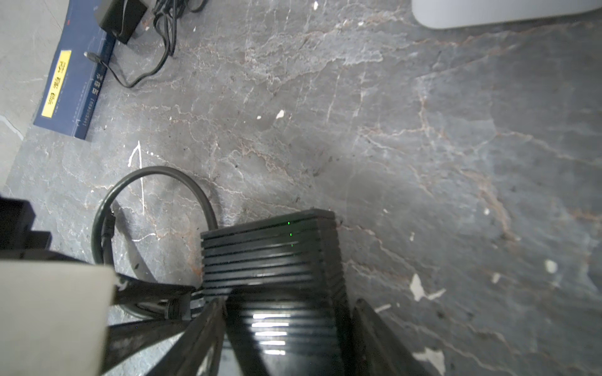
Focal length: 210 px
Could you check if the point at [409, 190] is closer to the camera than 50 mm?
a: No b: Yes
a

Could you check if the point at [493, 167] is closer to the camera than 40 mm?
a: No b: Yes
a

Could you check if the point at [480, 27] is closer to the camera than 47 mm?
a: No b: Yes
a

Could you check if the point at [232, 301] is closer to the camera than 50 mm?
a: Yes b: No
b

